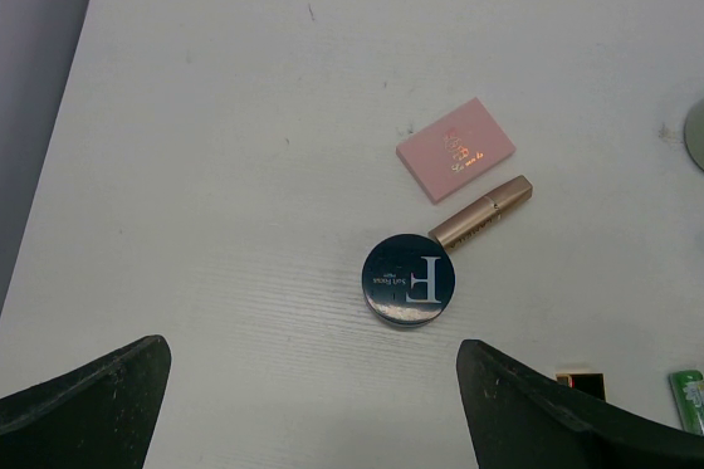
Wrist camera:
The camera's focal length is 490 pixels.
Is the compact narrower than 1 in or not?
no
Express, in the camera's frame, the shift needed to bring the rose-gold tube at (470, 220) to the location of the compact at (409, 277): left/right, up/down, forward/back. Report lengths in inches.
left by 1.8 in, then down by 1.6 in, then back by 0.5 in
